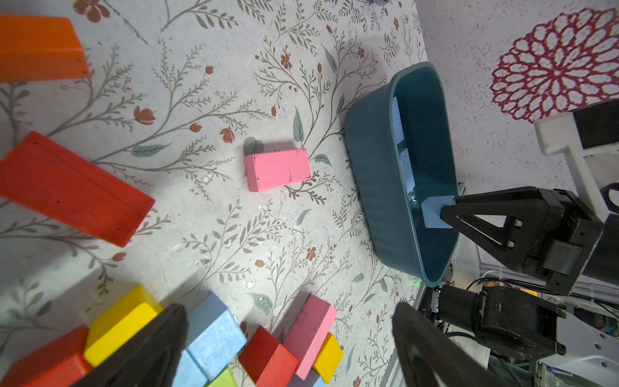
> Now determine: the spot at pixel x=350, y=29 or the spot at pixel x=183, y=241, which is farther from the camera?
the spot at pixel x=350, y=29
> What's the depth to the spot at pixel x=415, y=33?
41.6 centimeters
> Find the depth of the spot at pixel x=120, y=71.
13.5 centimeters
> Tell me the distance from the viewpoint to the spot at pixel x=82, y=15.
12.4 centimeters
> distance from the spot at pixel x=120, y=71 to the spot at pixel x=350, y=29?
27.2 centimeters
